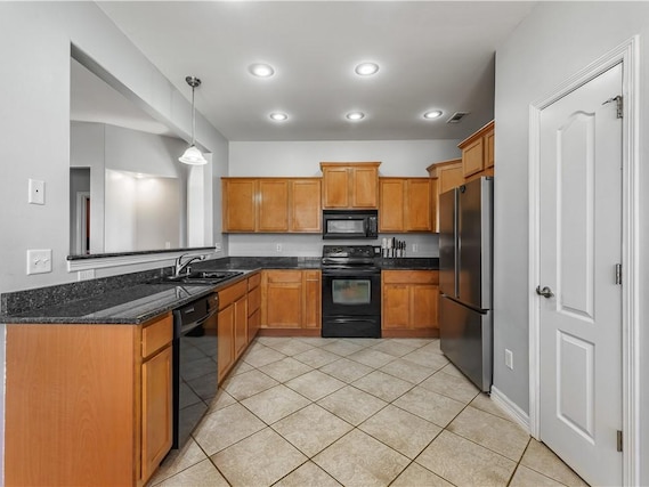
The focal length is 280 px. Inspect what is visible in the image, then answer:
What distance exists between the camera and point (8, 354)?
3.97ft

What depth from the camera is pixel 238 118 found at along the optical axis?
341 cm

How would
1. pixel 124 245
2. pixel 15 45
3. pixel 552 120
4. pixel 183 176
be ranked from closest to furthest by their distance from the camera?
pixel 15 45 → pixel 552 120 → pixel 124 245 → pixel 183 176

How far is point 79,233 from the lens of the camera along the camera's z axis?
1.68m

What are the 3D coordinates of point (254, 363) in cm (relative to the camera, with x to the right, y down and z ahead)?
(-72, 122, 283)

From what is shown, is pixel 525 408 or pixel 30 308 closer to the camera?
pixel 30 308

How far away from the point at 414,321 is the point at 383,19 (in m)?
3.14

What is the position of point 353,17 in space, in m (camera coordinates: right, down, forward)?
(0.18, -1.51, 1.88)

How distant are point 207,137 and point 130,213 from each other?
5.04ft

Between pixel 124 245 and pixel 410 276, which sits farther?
pixel 410 276

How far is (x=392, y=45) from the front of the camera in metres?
2.15

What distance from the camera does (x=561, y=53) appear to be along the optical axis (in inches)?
64.2

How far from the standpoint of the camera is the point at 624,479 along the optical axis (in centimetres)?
128

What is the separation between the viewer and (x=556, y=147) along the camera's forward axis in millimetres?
1665

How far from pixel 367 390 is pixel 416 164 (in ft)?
10.8

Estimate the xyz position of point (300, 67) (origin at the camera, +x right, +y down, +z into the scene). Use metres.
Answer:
(-0.21, -1.52, 2.42)

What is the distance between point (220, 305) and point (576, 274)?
7.56 ft

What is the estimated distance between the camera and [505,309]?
2.09 m

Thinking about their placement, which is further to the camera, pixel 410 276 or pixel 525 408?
pixel 410 276

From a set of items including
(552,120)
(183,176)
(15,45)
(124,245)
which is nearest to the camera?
(15,45)

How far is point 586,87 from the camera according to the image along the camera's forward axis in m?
1.47

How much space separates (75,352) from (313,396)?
5.28 feet

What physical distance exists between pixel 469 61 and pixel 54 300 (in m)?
3.33
